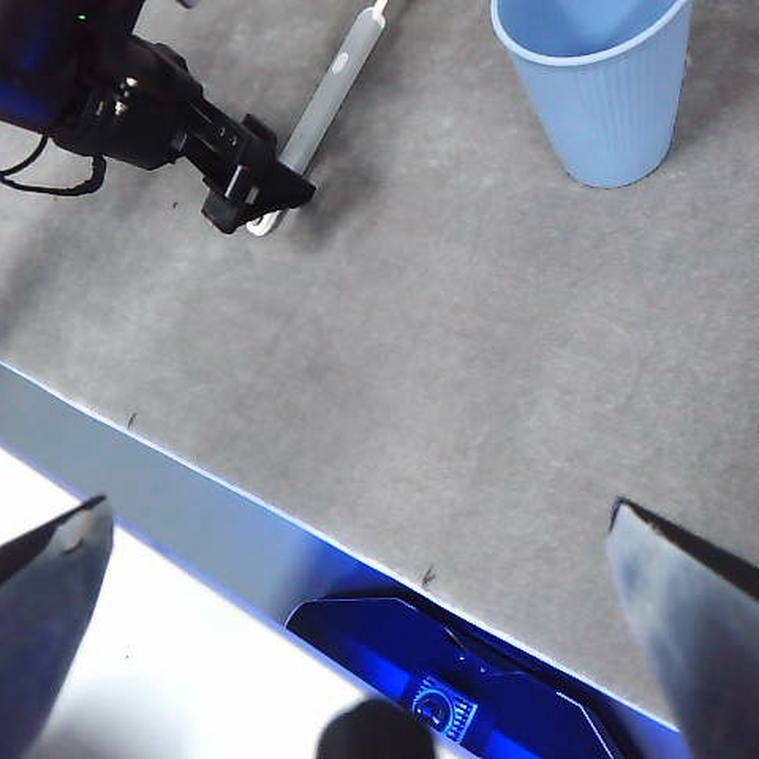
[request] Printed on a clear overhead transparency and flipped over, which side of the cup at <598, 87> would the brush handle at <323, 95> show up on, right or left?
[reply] Right
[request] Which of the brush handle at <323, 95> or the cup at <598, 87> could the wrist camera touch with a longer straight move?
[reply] The brush handle
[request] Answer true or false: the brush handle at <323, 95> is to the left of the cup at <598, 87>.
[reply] True
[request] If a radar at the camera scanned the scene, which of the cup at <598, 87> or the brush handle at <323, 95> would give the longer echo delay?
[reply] The brush handle
